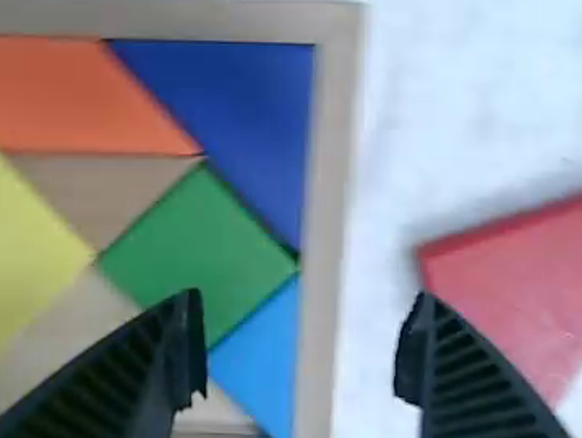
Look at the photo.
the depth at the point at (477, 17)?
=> around 171 millimetres
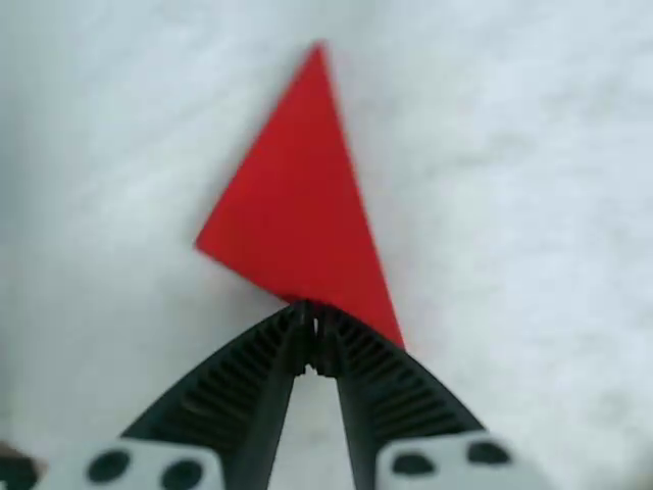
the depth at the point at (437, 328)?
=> around 146 millimetres
